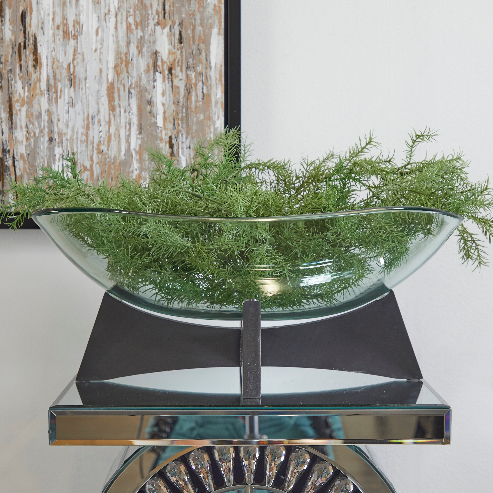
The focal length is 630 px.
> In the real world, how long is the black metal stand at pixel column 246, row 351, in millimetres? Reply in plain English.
That's around 468 mm.
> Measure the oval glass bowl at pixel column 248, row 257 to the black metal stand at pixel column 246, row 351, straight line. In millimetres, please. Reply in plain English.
It's about 130 mm.
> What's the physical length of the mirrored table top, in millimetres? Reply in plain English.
494 mm end to end.
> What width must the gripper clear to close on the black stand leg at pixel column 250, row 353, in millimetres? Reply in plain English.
Looks like 26 mm.
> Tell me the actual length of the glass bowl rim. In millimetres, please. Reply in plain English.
around 519 mm
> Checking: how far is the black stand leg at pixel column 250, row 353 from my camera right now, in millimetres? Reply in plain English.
It's roughly 827 mm from the lens.
